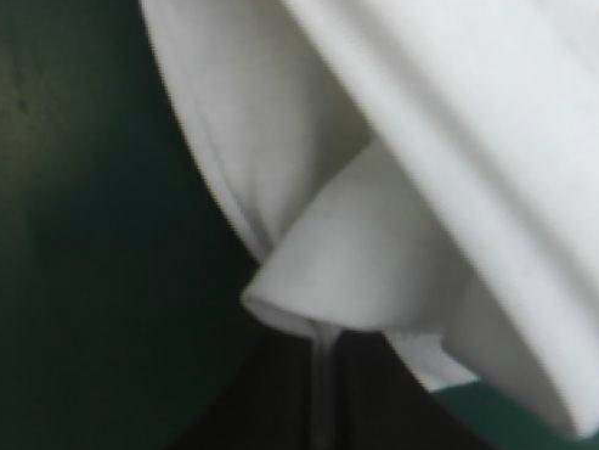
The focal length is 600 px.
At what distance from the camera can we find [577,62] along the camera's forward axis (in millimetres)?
106

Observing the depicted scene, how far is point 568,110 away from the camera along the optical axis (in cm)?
10.7

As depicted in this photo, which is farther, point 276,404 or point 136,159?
point 136,159

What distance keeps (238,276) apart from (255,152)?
0.086ft

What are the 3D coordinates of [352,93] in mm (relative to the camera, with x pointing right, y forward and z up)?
(9, 102, 23)

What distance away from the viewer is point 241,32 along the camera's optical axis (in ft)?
0.326

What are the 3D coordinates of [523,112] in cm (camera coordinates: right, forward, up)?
(4.0, 10.5, 2.0)

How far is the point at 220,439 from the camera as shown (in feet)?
0.240

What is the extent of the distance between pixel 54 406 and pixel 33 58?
73mm

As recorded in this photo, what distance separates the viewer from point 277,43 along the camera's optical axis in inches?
3.94

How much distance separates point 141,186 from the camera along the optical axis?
0.360 ft

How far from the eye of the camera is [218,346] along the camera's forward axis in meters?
0.126

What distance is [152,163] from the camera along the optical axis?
10.8 cm

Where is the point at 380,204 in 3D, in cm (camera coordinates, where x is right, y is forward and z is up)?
(1.5, 11.0, 0.4)

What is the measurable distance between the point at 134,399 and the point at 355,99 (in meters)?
0.079

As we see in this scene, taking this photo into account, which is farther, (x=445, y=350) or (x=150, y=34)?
(x=445, y=350)

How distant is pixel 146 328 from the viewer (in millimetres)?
124

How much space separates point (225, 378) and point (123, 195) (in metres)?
0.045

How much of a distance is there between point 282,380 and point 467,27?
6.5cm
